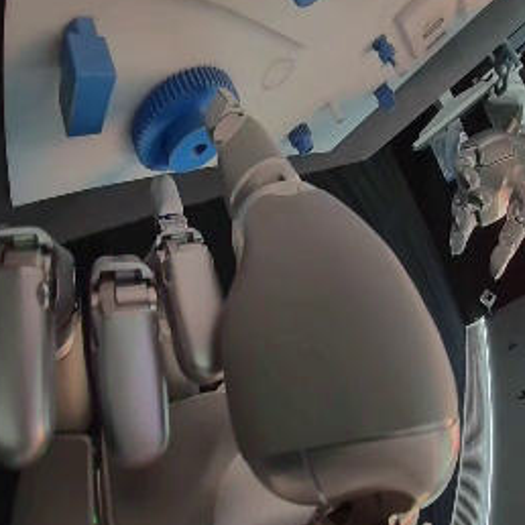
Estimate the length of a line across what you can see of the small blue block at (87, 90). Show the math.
True size ≈ 3.1 cm
Edge pixels: (87, 17), (87, 135)
Apparent size = 135 − 17 = 118 px
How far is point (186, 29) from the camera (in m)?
0.097
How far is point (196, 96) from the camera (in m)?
0.118
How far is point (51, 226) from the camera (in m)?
0.162
